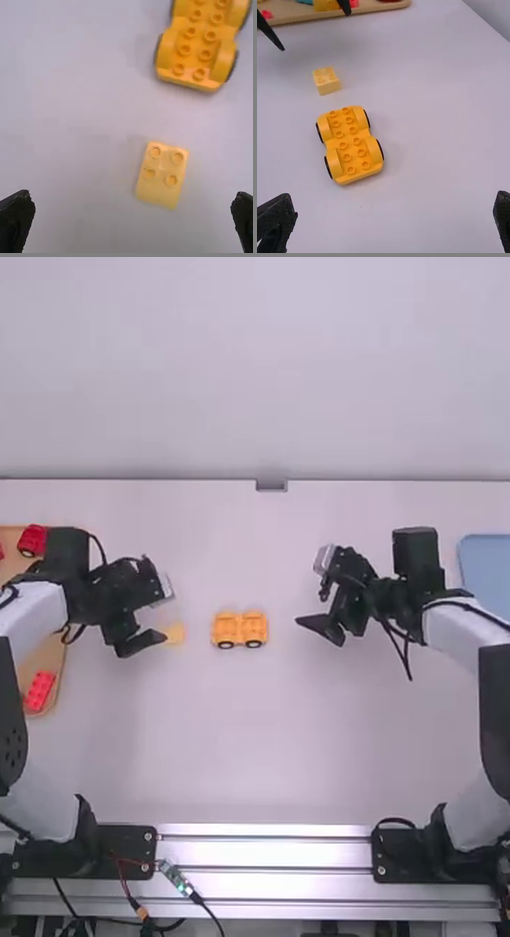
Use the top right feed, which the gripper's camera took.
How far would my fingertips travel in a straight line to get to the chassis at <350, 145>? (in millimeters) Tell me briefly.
That's about 148 millimeters.
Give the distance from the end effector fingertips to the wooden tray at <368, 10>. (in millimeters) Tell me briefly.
Distance is 446 millimeters.
